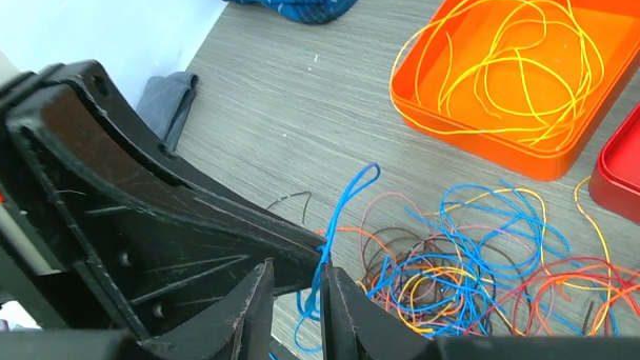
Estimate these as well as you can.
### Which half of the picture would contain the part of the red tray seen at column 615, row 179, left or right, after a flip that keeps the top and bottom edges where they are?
left

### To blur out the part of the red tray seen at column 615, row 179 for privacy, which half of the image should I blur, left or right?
right

